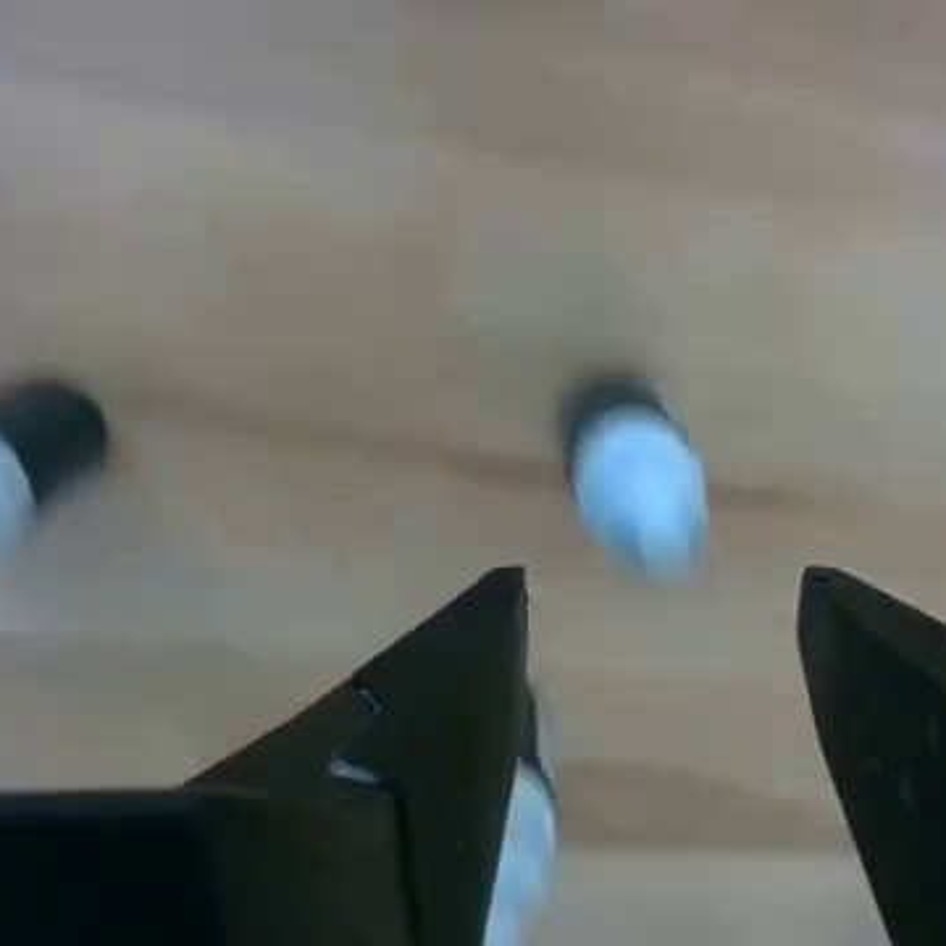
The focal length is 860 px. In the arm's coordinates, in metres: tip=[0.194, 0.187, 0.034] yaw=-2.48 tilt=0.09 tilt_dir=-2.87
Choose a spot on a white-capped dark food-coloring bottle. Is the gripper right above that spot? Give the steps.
White-capped dark food-coloring bottle: at (626, 479)
Going straight down, the gripper lands at: (675, 586)
Gap right in the picture: about -0.007 m
Gap up in the picture: about 0.013 m
Picture right, in the arm's axes = (cos(yaw), sin(yaw)) = (cos(-2.48), sin(-2.48)) = (-0.789, -0.614)
Picture up, in the arm's axes = (-sin(yaw), cos(yaw)) = (0.614, -0.789)
Move = gap right * picture right + gap up * picture up = -0.007 * (-0.789, -0.614) + 0.013 * (0.614, -0.789) = (0.014, -0.006) m
New position = tip + move = (0.194, 0.187) + (0.014, -0.006) = (0.208, 0.181) m
Length of the move = sqrt(0.014^2 + (-0.006)^2) = 0.015 m
Lined up (within 0.02 m)? 0.015 < 0.02, so yes
